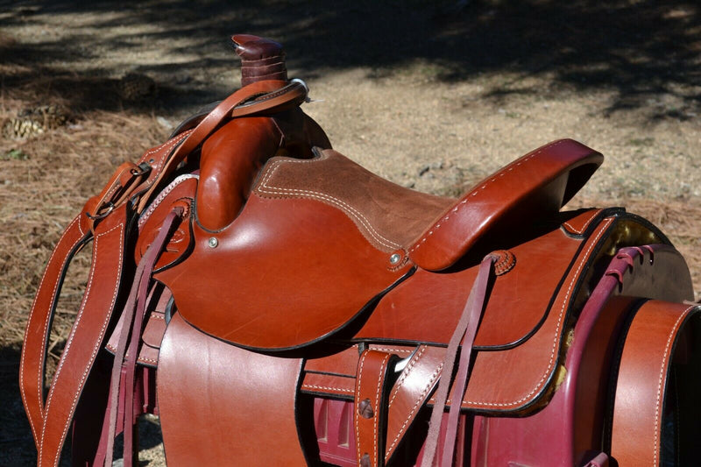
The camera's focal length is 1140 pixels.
Euclidean distance the saddle seat at pixel (346, 240) to the point at (0, 394) (cm): 87
the saddle horn at pixel (259, 59) camera depth (cm): 142
depth of the saddle seat at pixel (346, 240) (cm): 127
the point at (237, 363) range from camera (cm): 127
the point at (0, 394) or the point at (697, 329) nearer camera: point at (697, 329)
the point at (625, 264) z distance from camera (cm): 120
measured distance the saddle horn at pixel (259, 59) to the point at (697, 329) (cm): 61
